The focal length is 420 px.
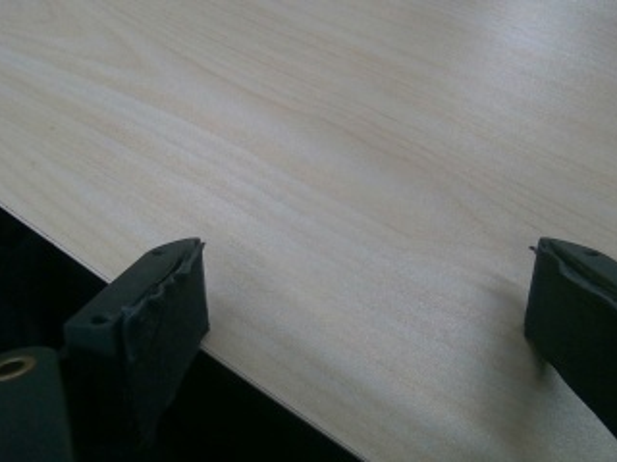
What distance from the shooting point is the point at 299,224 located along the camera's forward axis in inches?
4.85

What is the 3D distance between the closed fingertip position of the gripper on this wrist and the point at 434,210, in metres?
0.029

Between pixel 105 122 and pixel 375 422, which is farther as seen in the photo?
pixel 105 122

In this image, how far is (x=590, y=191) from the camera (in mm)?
122

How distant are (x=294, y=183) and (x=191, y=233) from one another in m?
0.034

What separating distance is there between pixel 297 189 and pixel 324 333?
0.044 m

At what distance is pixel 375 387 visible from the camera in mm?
103

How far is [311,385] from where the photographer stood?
104 millimetres

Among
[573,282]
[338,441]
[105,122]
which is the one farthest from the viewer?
[105,122]

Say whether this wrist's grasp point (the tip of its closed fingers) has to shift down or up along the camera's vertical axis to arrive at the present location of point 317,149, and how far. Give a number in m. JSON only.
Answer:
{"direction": "up", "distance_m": 0.033}

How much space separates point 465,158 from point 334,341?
0.230 ft

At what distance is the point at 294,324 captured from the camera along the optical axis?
11.1 centimetres

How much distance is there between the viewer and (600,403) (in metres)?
0.069

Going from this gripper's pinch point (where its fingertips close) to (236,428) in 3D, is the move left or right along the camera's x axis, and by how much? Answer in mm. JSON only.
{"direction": "left", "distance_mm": 31}

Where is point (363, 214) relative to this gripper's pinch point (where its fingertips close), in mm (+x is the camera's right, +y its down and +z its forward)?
(2, -11, 11)

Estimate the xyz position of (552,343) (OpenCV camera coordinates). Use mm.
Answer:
(48, 22, 81)

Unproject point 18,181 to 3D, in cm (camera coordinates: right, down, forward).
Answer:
(-9.1, -1.5, 13.5)

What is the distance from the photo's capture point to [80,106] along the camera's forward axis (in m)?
0.147

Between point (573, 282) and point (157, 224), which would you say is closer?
point (573, 282)

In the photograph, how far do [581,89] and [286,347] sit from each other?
0.429ft

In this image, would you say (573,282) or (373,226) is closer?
(573,282)

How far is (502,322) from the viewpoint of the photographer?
0.354ft

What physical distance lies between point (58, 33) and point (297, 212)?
12.3cm

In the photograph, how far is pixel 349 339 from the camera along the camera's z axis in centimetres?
10.8

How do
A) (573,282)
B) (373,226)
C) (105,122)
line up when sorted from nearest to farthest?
(573,282), (373,226), (105,122)

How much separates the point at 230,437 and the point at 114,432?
0.137 feet

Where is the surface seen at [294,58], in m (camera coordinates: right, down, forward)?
(-0.005, -0.062, 0.152)
